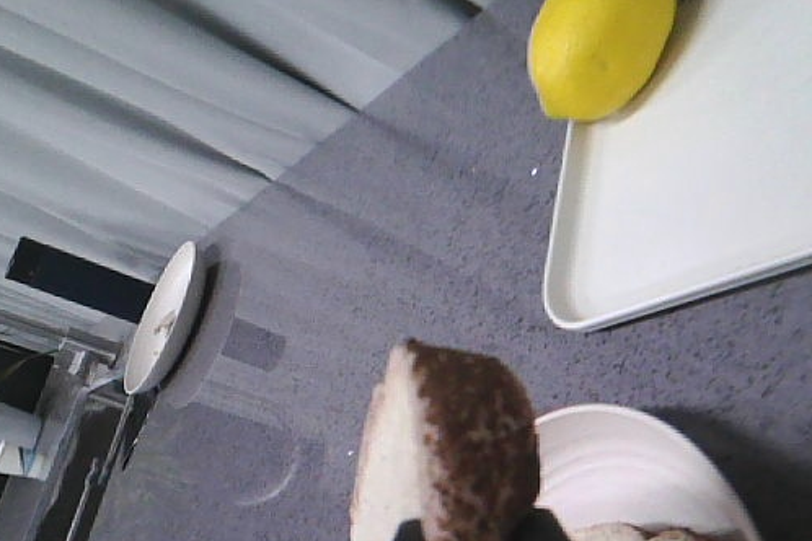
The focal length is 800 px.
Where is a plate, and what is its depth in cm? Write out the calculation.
Position in the image: (172, 308)
Endpoints: (136, 392), (197, 251)
Size in the image = √((197 − 136)² + (392 − 251)²) = 154 px
Real size ≈ 19.8 cm
Distance from the camera = focal length × real size / size in the image = 800 × 19.8 / 154 = 102.9 cm
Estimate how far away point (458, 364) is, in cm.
10.7
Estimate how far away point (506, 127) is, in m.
0.506
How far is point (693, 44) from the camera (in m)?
0.384
